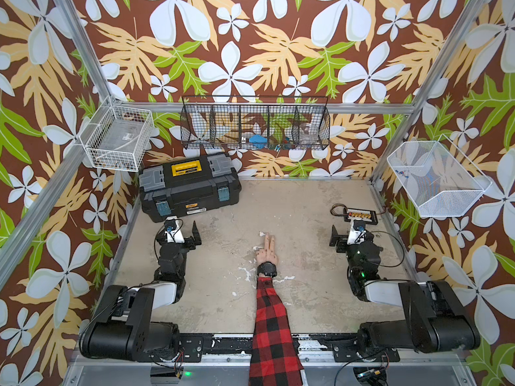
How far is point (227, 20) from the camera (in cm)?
73.9
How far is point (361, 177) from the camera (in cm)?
128.1
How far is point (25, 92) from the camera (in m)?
0.59
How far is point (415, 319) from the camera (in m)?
0.46
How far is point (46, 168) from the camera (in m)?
0.65
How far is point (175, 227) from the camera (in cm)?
75.2
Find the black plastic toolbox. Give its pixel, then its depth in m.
(189, 186), 0.968 m
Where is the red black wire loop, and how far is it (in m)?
(345, 213), 1.081 m
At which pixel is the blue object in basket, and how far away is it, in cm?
(259, 142), 95.1 cm
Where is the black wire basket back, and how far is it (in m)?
(217, 121), 0.998 m
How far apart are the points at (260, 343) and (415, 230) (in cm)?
75.2
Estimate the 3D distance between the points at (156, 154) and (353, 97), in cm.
90.0
